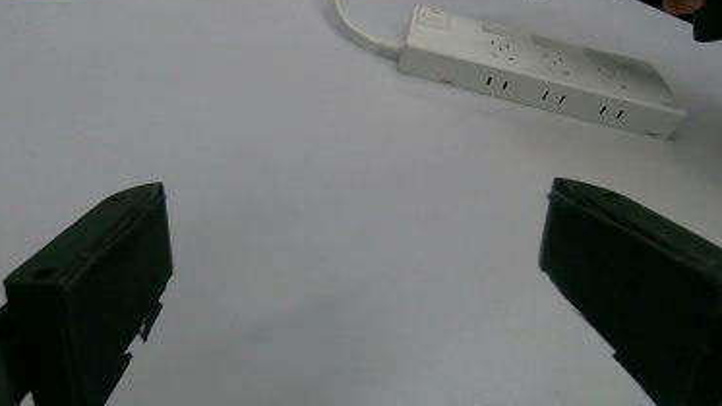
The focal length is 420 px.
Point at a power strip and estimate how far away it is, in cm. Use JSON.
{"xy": [589, 84], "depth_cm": 31.7}
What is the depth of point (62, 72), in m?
0.278
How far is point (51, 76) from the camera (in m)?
0.274
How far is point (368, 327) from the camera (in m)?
0.176
